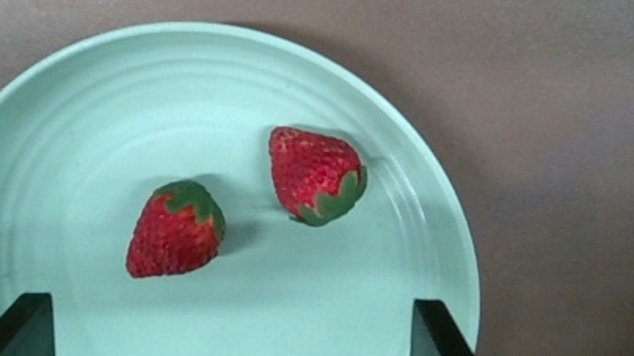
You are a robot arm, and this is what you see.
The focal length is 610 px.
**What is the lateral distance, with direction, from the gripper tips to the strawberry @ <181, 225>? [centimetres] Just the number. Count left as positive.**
2.0

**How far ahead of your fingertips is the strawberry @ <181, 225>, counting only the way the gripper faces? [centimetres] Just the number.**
4.1

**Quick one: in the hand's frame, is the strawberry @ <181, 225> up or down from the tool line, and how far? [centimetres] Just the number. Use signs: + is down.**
-1.8

